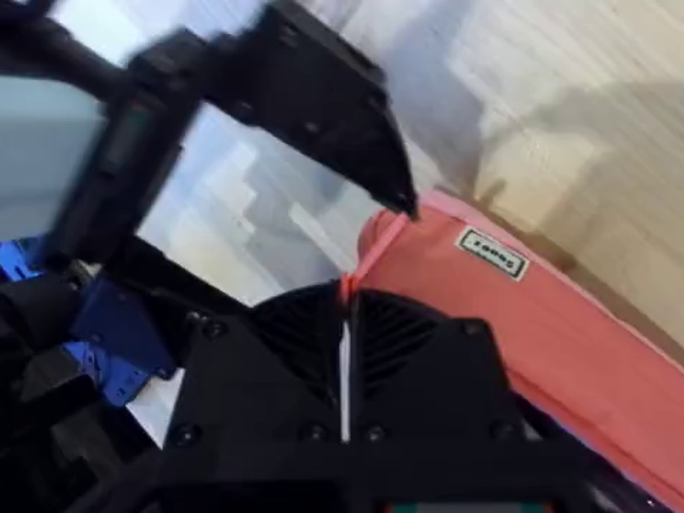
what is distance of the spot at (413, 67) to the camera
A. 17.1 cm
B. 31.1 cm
B

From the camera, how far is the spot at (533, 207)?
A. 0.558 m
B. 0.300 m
B

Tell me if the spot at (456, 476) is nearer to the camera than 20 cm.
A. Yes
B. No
A

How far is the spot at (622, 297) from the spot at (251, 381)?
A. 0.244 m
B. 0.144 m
A

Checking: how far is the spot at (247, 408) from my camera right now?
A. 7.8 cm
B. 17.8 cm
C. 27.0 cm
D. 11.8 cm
D

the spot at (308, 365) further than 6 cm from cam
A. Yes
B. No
A

